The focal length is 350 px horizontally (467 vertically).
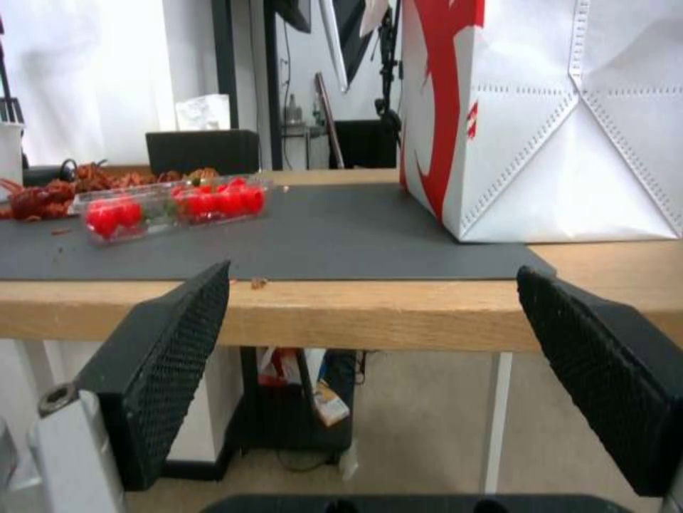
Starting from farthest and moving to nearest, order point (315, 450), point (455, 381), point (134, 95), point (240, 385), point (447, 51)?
point (455, 381) > point (240, 385) > point (315, 450) > point (134, 95) > point (447, 51)

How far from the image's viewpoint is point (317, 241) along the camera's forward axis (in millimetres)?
329

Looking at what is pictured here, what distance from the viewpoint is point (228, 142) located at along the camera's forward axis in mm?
773

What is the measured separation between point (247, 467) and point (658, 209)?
119.1 cm

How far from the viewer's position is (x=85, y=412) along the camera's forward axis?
0.065 m

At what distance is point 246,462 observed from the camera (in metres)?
1.177

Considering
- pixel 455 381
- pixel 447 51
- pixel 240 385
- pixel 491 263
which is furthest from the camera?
pixel 455 381

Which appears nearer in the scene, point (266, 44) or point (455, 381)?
point (266, 44)

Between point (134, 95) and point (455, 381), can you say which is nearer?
point (134, 95)

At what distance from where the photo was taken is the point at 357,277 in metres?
0.250

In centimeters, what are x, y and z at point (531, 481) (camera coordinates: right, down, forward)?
(60.5, 53.9, 110.1)

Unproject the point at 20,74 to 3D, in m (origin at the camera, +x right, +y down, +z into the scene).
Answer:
(-0.820, -0.349, 0.873)

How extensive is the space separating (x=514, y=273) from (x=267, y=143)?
1.351 meters

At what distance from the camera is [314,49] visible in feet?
9.053

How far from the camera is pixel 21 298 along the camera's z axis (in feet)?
0.798

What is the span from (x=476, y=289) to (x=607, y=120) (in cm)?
17.6

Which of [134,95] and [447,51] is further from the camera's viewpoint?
[134,95]

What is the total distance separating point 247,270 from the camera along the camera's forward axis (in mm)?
272

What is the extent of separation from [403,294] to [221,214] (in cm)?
25.4

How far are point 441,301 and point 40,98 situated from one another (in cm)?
111.7

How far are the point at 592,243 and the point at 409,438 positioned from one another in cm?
109.6

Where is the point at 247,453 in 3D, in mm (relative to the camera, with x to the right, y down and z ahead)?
(-334, 517, 1210)

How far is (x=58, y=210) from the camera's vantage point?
44.0cm
